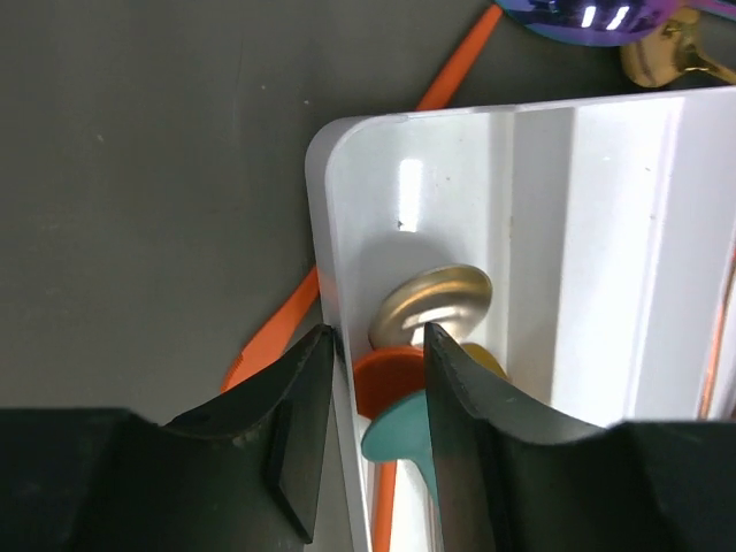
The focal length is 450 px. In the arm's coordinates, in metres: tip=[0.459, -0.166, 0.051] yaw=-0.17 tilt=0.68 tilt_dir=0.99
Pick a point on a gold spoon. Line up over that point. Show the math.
Gold spoon: pixel (665, 54)
Where the gripper would land: (370, 326)
Error right in the picture ≈ 0.118 m
Error up in the picture ≈ 0.094 m
Picture right, in the arm's axes = (cos(yaw), sin(yaw)) = (cos(-0.17), sin(-0.17)) = (0.986, -0.169)
Picture up, in the arm's axes = (-sin(yaw), cos(yaw)) = (0.169, 0.986)
Move = error right · picture right + error up · picture up = 0.118 · (0.986, -0.169) + 0.094 · (0.169, 0.986) = (0.132, 0.073) m
New position = tip + move = (0.459, -0.166) + (0.132, 0.073) = (0.591, -0.093) m
Length of the move = √(0.132² + 0.073²) = 0.151 m
Lined up before the move (within 0.02 m)? 0.151 ≥ 0.02, so no
